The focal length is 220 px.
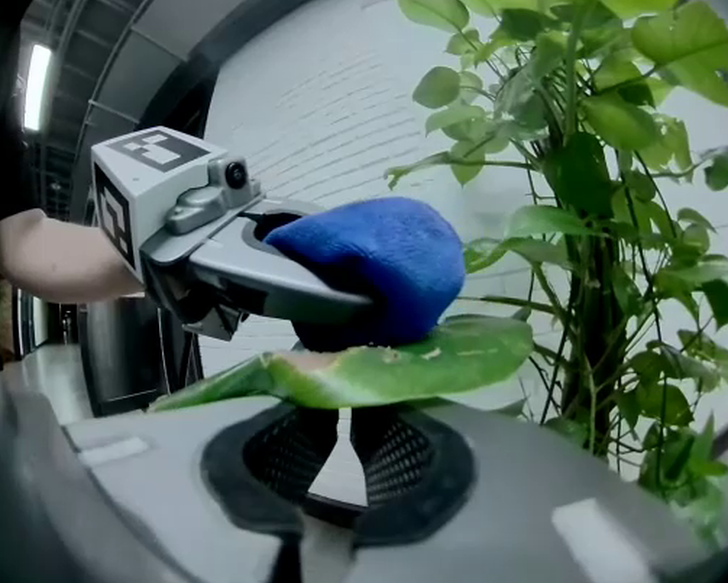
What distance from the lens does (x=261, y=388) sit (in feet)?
0.249

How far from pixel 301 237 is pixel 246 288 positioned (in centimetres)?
3.7

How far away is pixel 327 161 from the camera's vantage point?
76.7 centimetres

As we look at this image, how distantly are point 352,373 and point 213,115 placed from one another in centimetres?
201.9

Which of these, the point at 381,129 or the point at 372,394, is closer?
the point at 372,394

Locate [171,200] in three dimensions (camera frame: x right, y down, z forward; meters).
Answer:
(-0.107, -0.049, 0.088)

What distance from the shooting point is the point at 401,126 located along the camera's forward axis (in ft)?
2.154

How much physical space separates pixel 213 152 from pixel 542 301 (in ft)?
2.462

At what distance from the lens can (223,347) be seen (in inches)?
39.55

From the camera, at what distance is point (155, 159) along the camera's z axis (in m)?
0.077

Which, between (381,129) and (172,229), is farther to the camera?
(381,129)

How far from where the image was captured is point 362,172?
28.29 inches

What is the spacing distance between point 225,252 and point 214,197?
0.135 ft

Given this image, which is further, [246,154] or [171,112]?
[171,112]

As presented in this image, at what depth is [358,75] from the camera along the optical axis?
699 millimetres

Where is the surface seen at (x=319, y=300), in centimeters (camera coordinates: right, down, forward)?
(-2.1, 0.4, 10.1)

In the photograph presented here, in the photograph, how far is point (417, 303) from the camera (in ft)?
0.316
